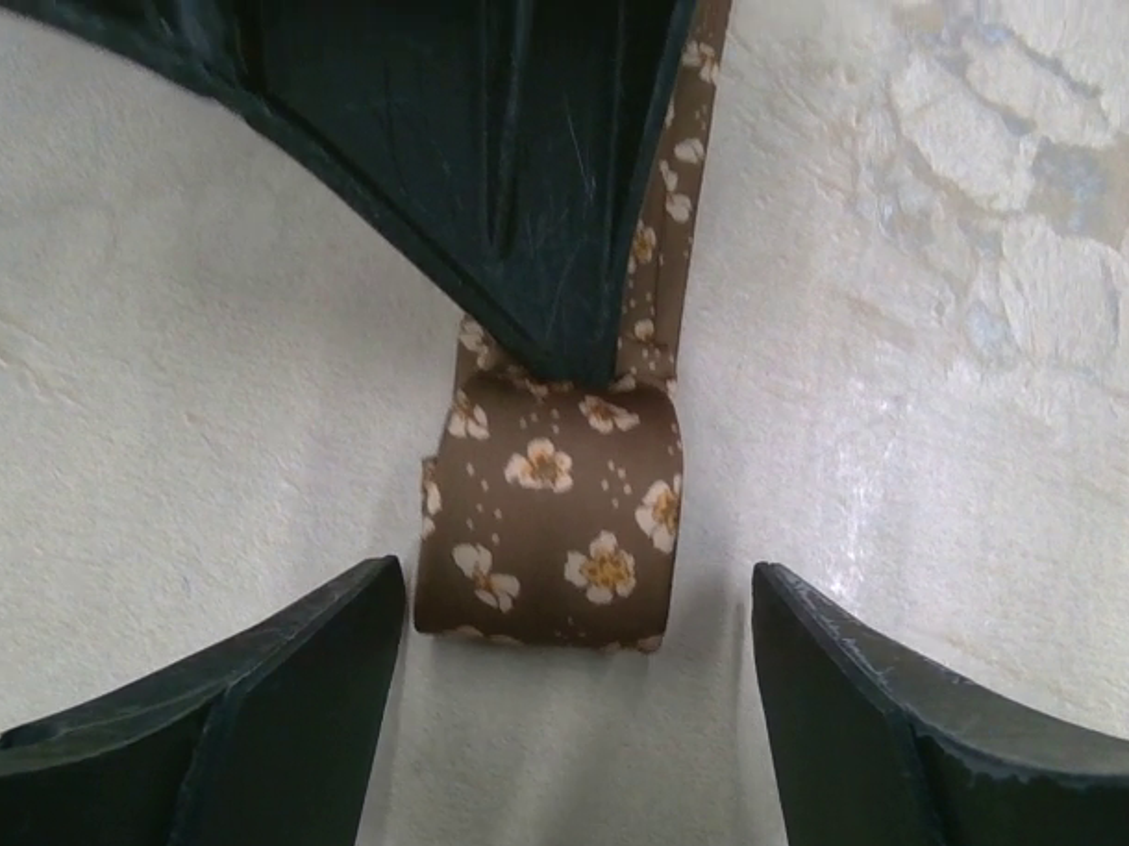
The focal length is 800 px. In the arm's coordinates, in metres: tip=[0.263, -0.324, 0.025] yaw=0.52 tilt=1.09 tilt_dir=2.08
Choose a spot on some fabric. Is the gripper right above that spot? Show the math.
Fabric: at (556, 467)
Going straight down, the gripper lands at: (573, 579)
Error right in the image ≈ -0.003 m
Error up in the image ≈ 0.015 m
Image right, in the arm's axes = (cos(yaw), sin(yaw)) = (cos(0.52), sin(0.52)) = (0.868, 0.497)
Image up, in the arm's axes = (-sin(yaw), cos(yaw)) = (-0.497, 0.868)
Move = error right · image right + error up · image up = -0.003 · (0.868, 0.497) + 0.015 · (-0.497, 0.868) = (-0.010, 0.012) m
New position = tip + move = (0.263, -0.324) + (-0.010, 0.012) = (0.253, -0.312) m
Length of the move = √((-0.010)² + 0.012²) = 0.016 m
Lined up (within 0.02 m)? 0.016 < 0.02, so yes
